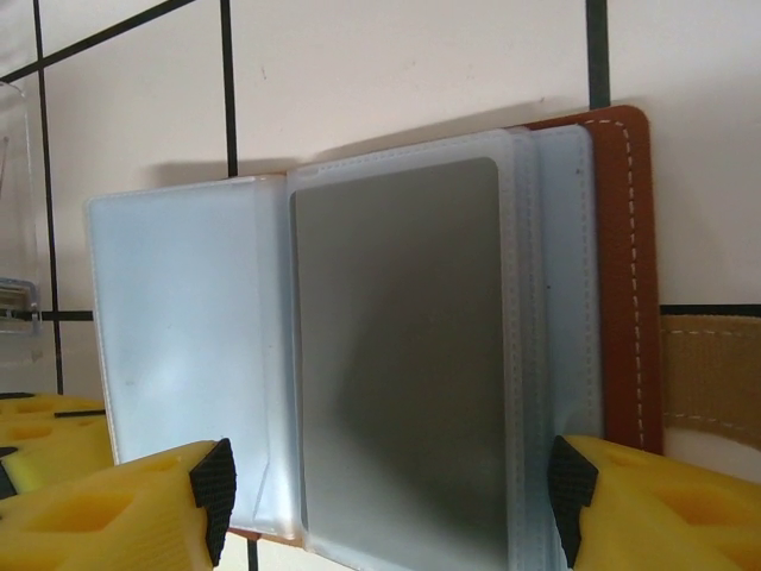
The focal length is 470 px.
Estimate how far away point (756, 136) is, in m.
0.08
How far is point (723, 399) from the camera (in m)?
0.09
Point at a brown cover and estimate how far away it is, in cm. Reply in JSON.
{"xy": [620, 130], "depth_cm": 8.9}
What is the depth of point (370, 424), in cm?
10.3
